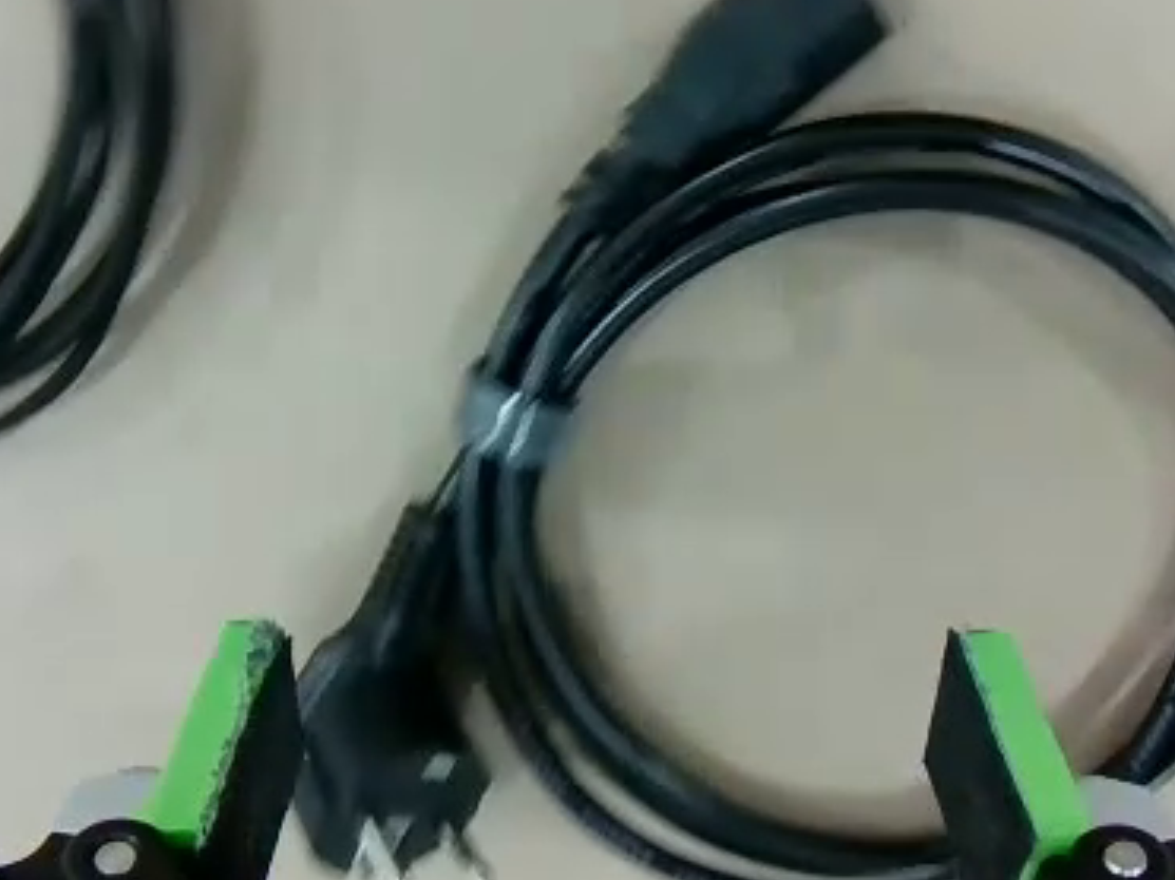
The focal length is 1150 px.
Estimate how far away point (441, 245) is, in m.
0.209
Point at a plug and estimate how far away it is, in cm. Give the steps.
Position in the image: (774, 42)
Opposite edges: (696, 18), (779, 121)
Span in pixels = sqrt((779 - 696)^2 + (121 - 18)^2) = 132 px
True span ≈ 2.2 cm
Distance from the camera = focal length * true span / span in pixels = 1150 * 2.2 / 132 = 19.2 cm
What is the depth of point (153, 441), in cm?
22.4
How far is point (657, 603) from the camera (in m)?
0.212
